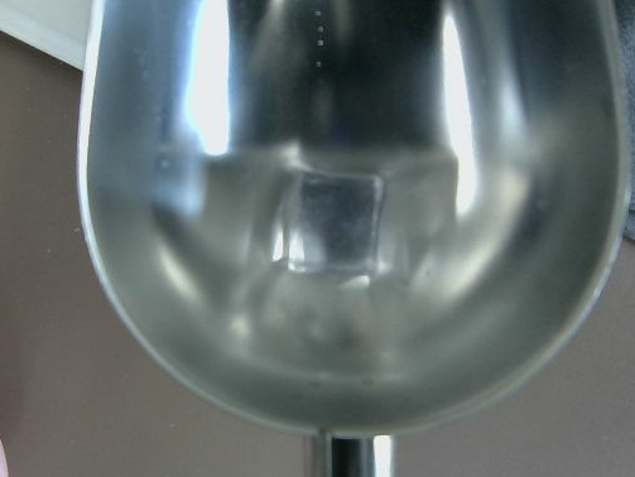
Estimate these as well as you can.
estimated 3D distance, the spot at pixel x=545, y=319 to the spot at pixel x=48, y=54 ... 25.4 cm
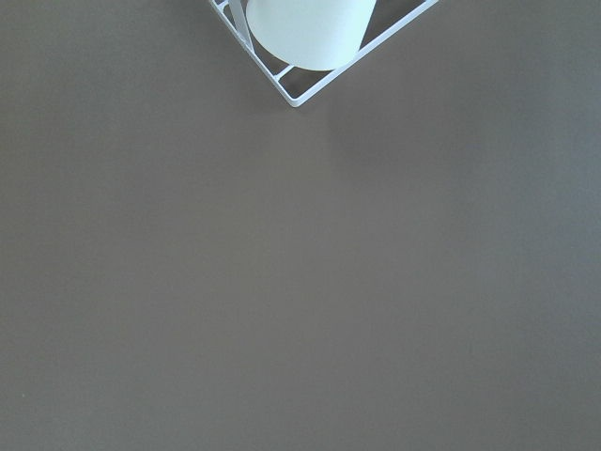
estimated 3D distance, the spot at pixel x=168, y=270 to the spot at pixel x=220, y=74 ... 16.6 cm
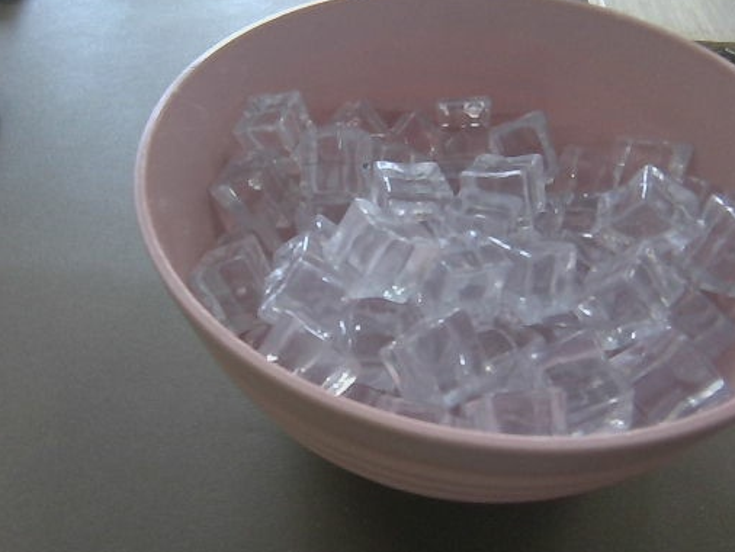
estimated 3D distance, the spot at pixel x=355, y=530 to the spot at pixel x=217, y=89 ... 15.6 cm
